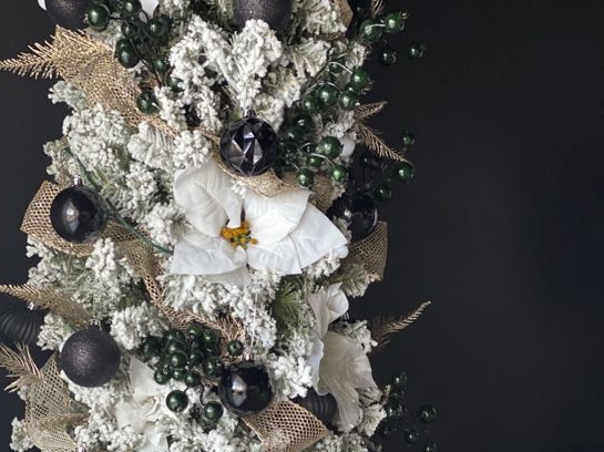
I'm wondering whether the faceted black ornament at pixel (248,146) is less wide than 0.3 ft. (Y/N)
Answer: Y
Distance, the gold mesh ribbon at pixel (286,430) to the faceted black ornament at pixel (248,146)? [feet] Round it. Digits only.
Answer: 1
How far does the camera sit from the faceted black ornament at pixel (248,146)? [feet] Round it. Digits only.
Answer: 5
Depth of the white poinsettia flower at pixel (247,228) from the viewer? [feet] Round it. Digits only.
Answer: 5
